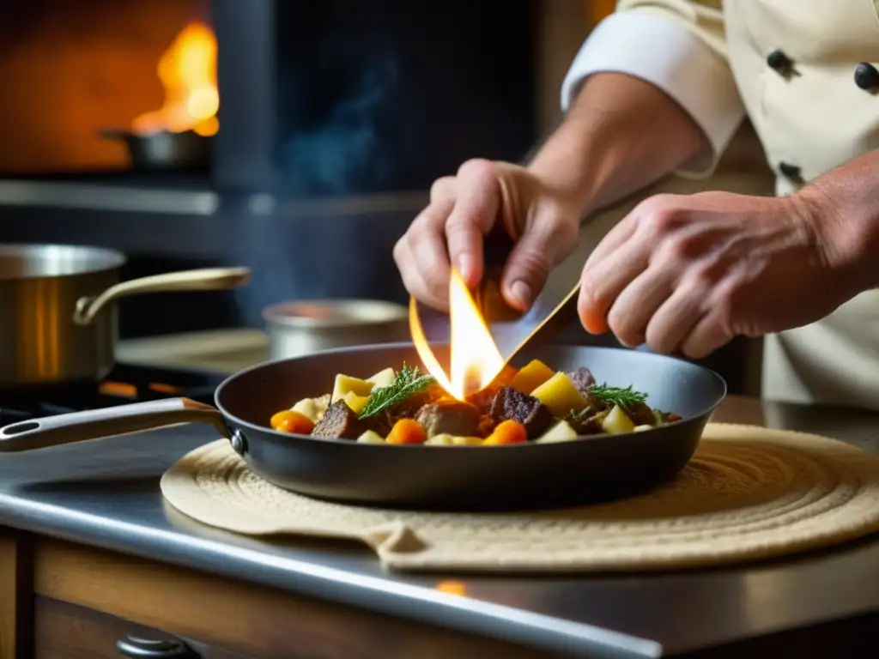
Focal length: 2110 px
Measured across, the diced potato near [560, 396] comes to 2.9 cm.
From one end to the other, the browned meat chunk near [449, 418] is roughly 3.5 cm.
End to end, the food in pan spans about 22.8 cm.
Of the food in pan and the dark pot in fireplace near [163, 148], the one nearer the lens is the food in pan.
